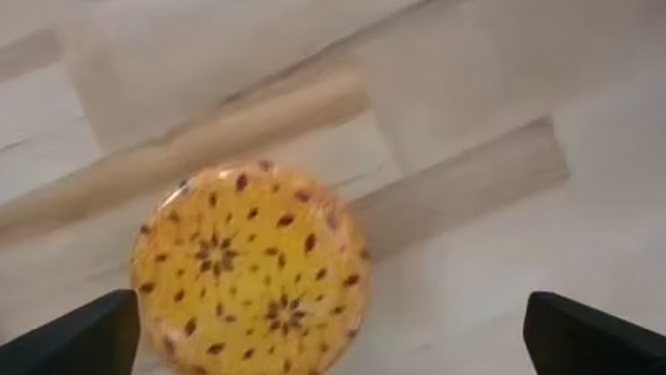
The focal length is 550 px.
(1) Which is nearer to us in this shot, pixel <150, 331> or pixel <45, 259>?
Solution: Pixel <150, 331>
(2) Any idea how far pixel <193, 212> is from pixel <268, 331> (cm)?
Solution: 3.6 cm
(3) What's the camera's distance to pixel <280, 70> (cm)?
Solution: 18.8 cm
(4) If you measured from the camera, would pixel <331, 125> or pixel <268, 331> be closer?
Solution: Pixel <268, 331>
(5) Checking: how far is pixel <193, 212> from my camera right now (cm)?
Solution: 13.7 cm
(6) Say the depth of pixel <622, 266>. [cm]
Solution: 20.6 cm
